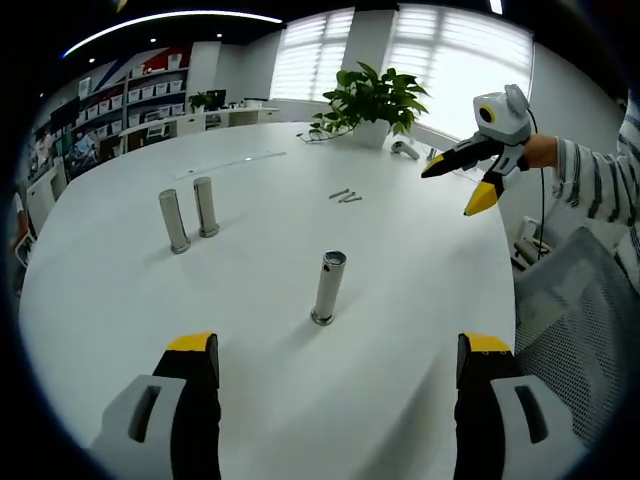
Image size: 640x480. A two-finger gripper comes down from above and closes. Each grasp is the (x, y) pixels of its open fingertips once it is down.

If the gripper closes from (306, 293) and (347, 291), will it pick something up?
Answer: Yes

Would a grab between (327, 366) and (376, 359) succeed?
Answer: No

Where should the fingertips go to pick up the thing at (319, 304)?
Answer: [[302, 285], [353, 295]]

